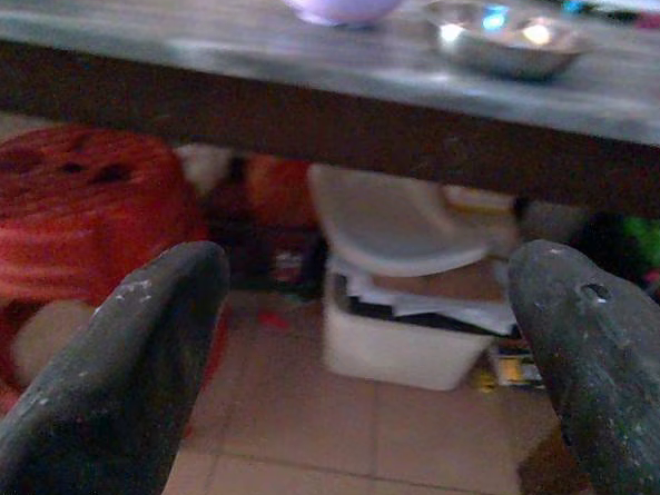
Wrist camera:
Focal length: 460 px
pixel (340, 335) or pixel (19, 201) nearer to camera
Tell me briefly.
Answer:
Pixel (19, 201), I think.
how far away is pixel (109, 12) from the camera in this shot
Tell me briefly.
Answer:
It's 0.333m away.
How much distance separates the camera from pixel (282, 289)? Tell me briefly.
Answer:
I'd estimate 1.044m.
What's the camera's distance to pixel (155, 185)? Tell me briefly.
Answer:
Close to 0.580m.
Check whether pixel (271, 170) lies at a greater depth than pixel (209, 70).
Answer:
Yes.
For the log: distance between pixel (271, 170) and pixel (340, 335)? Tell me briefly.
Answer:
My estimate is 0.348m.
